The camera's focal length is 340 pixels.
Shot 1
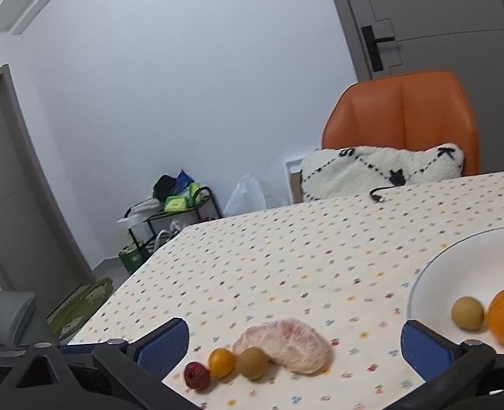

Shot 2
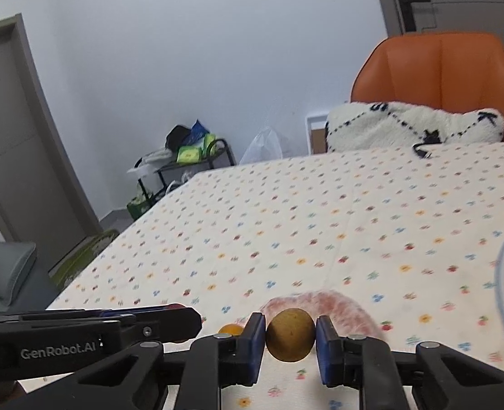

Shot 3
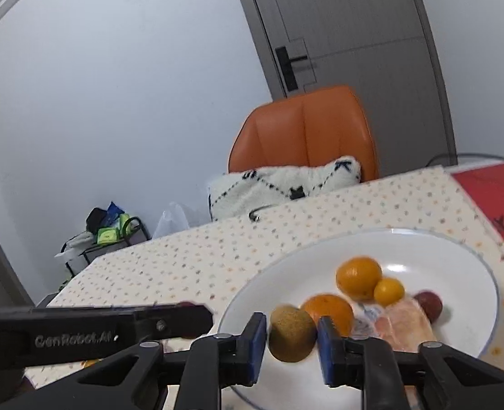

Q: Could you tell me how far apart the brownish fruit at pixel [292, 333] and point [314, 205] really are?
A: 17.0 inches
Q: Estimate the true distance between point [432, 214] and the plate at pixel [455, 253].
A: 6.2 inches
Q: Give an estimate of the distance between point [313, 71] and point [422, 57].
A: 23.0 inches
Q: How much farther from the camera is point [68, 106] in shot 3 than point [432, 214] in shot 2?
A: 64.7 inches
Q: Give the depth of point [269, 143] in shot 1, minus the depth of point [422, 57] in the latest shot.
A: 16.8 inches
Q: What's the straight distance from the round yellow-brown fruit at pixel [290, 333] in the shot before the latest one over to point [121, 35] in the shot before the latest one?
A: 93.5 inches
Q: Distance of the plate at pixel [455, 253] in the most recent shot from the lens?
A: 9.2 inches
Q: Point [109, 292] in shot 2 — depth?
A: 13.6 inches
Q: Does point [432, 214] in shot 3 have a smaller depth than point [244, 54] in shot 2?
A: yes
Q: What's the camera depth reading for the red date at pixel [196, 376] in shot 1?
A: 10.3 inches
